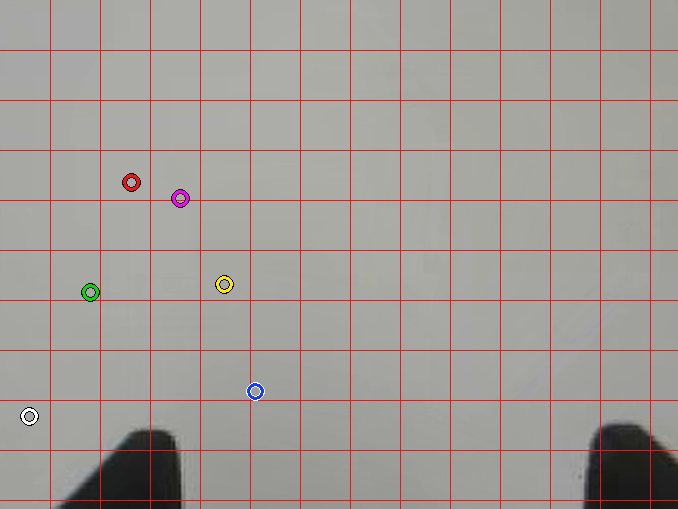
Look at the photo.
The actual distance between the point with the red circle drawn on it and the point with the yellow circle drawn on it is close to 10.5 cm.
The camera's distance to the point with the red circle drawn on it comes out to 56.8 cm.
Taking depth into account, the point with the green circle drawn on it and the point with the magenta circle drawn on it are 7.4 cm apart.
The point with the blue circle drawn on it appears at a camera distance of 45.4 cm.
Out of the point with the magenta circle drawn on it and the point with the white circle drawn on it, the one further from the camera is the point with the magenta circle drawn on it.
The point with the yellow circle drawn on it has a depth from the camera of 50.3 cm.
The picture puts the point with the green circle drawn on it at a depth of 51.3 cm.
